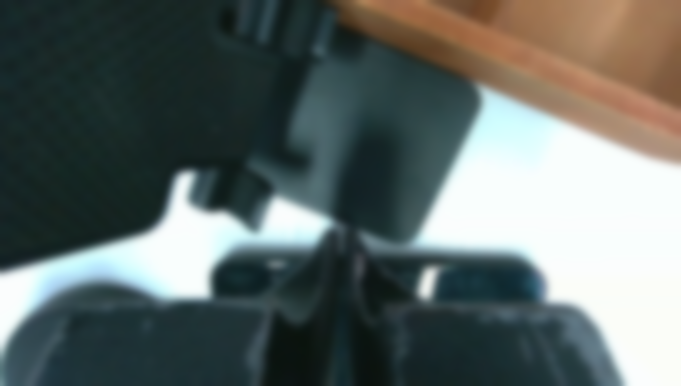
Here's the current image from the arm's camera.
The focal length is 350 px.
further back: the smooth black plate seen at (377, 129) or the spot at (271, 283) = the spot at (271, 283)
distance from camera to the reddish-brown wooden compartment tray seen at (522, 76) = 9.4 centimeters
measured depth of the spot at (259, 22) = 8.9 centimeters
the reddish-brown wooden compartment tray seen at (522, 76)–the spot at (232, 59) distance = 7.6 centimeters
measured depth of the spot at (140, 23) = 6.1 centimeters
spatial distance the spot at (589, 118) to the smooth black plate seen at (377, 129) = 6.9 centimeters
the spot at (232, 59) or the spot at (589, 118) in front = the spot at (232, 59)
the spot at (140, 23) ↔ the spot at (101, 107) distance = 1.7 centimeters
